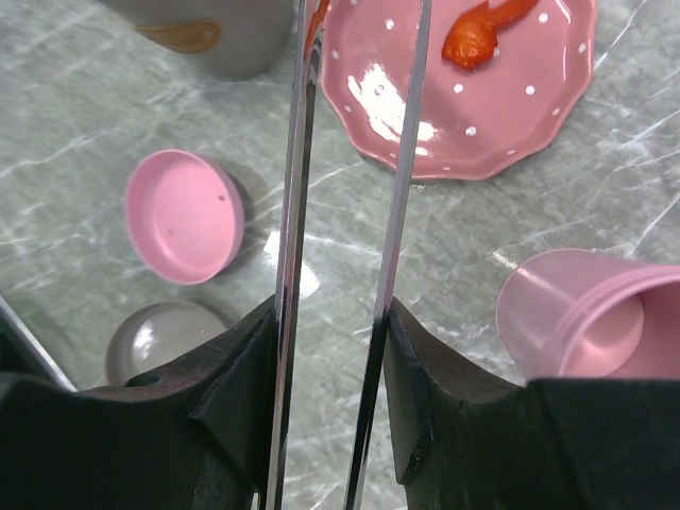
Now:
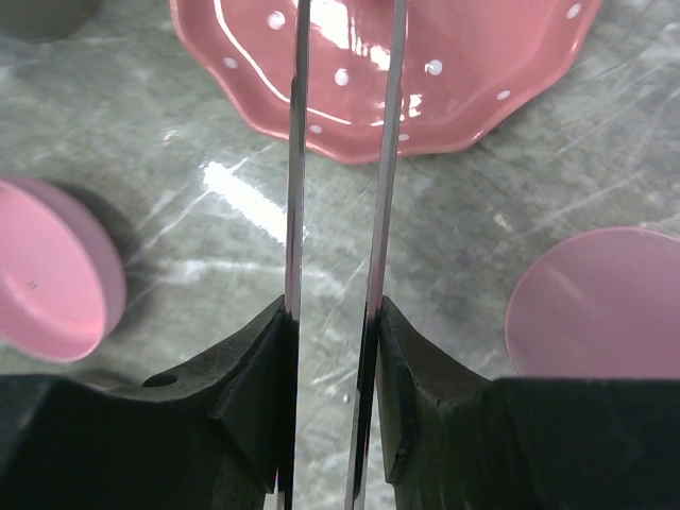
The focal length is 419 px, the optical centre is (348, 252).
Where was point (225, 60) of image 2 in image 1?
[345, 106]
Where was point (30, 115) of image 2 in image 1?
[205, 120]
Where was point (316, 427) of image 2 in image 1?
[348, 369]
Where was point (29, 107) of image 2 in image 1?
[206, 116]
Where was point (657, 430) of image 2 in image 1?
on the gripper
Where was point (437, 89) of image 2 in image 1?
[471, 143]
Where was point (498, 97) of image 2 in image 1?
[507, 153]
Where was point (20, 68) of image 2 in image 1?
[207, 92]
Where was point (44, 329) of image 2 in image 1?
[170, 264]
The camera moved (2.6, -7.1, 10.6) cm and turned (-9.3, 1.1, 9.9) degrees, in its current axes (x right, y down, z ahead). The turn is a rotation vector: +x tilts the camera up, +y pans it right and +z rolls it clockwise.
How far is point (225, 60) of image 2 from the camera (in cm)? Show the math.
In image 1: (345, 106)
Lens distortion: small
Corrected for the turn = (345, 106) rotated by (9.3, -1.1, -9.9) degrees = (303, 28)
Shift in x = 303 - 225 = 78 px
Pixels from centre = 303 - 348 = -45 px
Depth = (focal length * move right - pixels from centre * move ahead) / shift = (419 * 2.6 - (-45) * 10.6) / 78 = (1089.4 - (-477)) / 78 = 1566.4 / 78 = 20.1 cm
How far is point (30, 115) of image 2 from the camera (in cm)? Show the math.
In image 1: (205, 120)
Lens distortion: small
Corrected for the turn = (205, 120) rotated by (9.3, -1.1, -9.9) degrees = (158, 70)
Shift in x = 158 - 30 = 128 px
Pixels from centre = 158 - 348 = -190 px
Depth = (focal length * move right - pixels from centre * move ahead) / shift = (419 * 2.6 - (-190) * 10.6) / 128 = (1089.4 - (-2014)) / 128 = 3103.4 / 128 = 24.2 cm
